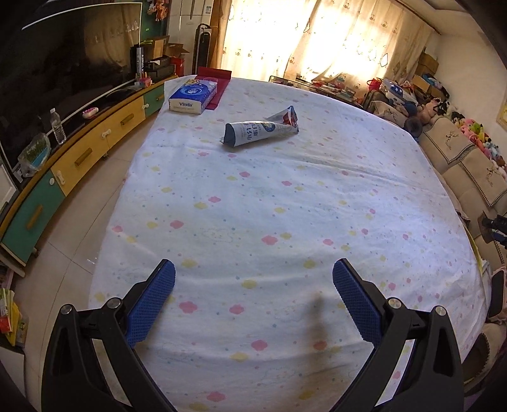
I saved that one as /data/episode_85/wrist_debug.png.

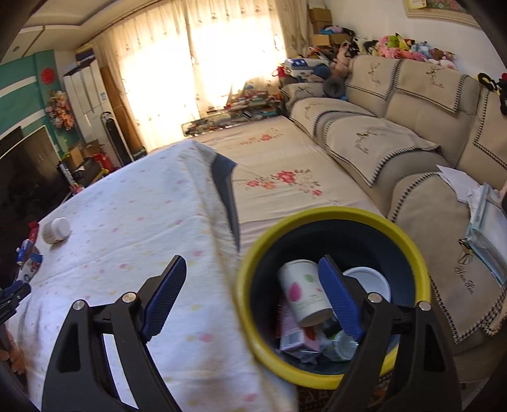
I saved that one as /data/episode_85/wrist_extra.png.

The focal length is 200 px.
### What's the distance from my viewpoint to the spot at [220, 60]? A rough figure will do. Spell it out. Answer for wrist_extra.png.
Seventy-nine inches

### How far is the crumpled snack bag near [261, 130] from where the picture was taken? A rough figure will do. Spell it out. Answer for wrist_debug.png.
Eight inches

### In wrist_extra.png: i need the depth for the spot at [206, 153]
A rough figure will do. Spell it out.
Sixteen inches

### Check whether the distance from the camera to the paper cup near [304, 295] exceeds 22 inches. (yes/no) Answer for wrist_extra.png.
No

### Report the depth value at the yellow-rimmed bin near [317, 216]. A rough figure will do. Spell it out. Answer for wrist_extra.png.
Ten inches

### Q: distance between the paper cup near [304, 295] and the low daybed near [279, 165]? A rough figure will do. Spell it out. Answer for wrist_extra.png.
Forty-five inches

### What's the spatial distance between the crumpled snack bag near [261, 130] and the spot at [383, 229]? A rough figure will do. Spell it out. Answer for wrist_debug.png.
Seven inches

